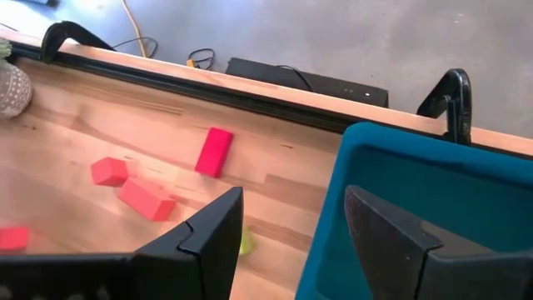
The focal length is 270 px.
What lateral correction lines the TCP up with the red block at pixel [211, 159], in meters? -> Left 0.085 meters.
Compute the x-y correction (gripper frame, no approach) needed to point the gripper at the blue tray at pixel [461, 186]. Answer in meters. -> Right 0.188 meters, down 0.076 meters.
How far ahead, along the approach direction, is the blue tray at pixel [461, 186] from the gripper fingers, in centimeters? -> 15.3 centimeters.
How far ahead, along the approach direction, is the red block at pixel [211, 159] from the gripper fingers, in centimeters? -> 21.6 centimeters.
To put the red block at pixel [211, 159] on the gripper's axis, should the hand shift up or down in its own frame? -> Down.
